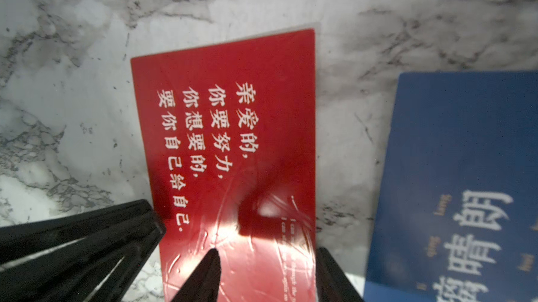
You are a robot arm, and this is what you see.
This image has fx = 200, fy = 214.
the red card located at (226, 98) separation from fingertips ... 7.5 centimetres
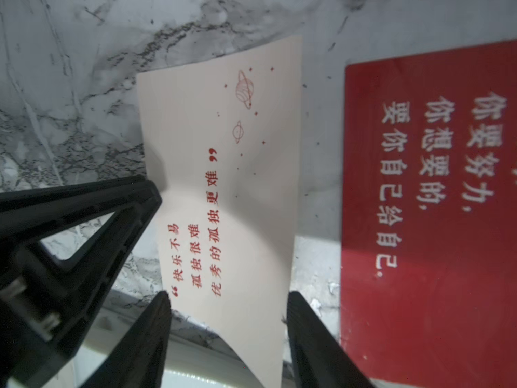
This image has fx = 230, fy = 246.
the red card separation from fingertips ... 9.8 centimetres
